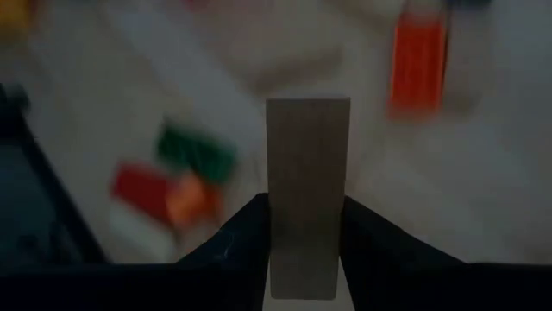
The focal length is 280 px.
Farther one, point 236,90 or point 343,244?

point 236,90

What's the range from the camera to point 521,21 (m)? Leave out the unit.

0.200

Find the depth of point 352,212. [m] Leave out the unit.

0.087

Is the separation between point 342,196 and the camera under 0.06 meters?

No

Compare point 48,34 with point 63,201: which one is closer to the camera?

point 63,201

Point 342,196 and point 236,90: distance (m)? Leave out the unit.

0.178

